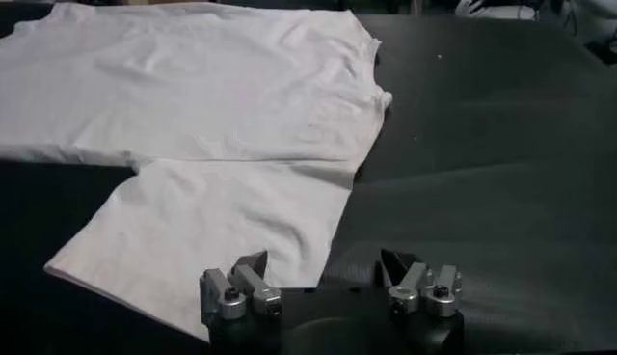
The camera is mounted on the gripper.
From the viewpoint of this photo, the surface at 469,131 is 34 cm away.
Given the surface at 172,328 and the surface at 201,36, the farther one from the lens is the surface at 201,36.
From the viewpoint of this photo, the surface at 159,287 is 21 cm away.
